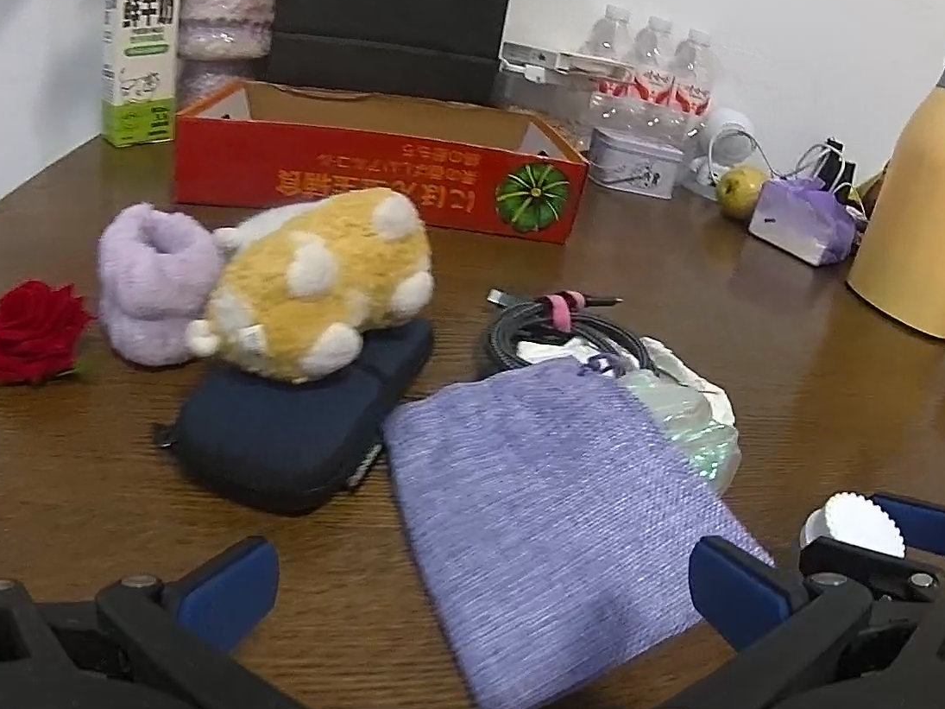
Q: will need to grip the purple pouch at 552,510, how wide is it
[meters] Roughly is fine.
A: 0.10 meters.
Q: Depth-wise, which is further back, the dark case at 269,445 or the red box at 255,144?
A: The red box.
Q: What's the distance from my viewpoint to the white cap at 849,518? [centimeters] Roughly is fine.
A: 20 centimeters.
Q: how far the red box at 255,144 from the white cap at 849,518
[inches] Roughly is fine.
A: 18 inches.
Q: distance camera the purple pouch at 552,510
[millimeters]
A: 207 millimeters.
